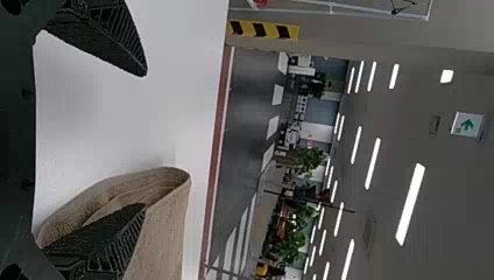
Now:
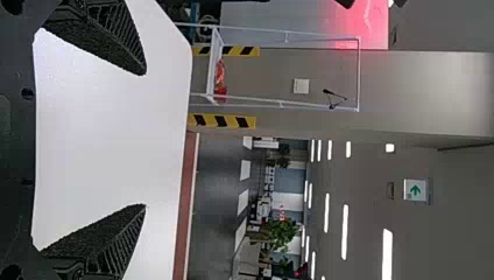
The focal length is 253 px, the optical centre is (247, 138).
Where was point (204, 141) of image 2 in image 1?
[239, 59]
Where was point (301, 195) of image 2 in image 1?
[331, 127]
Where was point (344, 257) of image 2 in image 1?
[367, 188]
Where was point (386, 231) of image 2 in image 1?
[418, 166]
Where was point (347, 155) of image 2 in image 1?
[391, 86]
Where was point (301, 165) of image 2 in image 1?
[335, 96]
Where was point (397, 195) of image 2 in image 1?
[442, 130]
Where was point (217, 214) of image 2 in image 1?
[247, 134]
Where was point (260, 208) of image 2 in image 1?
[289, 135]
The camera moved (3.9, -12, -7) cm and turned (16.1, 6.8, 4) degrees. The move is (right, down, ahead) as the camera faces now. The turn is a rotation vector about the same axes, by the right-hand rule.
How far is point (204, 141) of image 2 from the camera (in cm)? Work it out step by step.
In image 1: (239, 59)
Lens distortion: small
Without the rotation = (239, 59) rotated by (-16.1, -6.8, -4) degrees = (207, 134)
Disparity in y = 134 − 141 = -7 px, too small to triangulate
Depth by eye ≈ 363.6 cm
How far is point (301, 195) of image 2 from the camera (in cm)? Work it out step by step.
In image 1: (331, 127)
Lens distortion: small
Without the rotation = (331, 127) rotated by (-16.1, -6.8, -4) degrees = (302, 194)
Disparity in x = 302 − 301 = 1 px, too small to triangulate
Depth by eye ≈ 1325.5 cm
